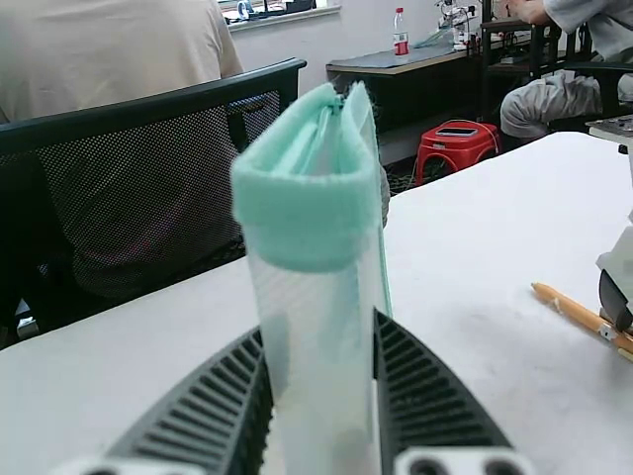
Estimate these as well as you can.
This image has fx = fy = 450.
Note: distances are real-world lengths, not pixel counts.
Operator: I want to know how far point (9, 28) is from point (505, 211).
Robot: about 28.4 inches
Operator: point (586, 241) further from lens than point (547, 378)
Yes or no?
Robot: yes
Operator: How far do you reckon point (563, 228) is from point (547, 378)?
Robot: about 8.4 inches
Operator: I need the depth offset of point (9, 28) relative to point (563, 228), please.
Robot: about 6.5 inches
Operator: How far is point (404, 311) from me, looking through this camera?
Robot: about 16.0 inches
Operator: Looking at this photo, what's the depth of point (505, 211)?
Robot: about 20.4 inches
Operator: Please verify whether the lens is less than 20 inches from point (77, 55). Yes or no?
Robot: no
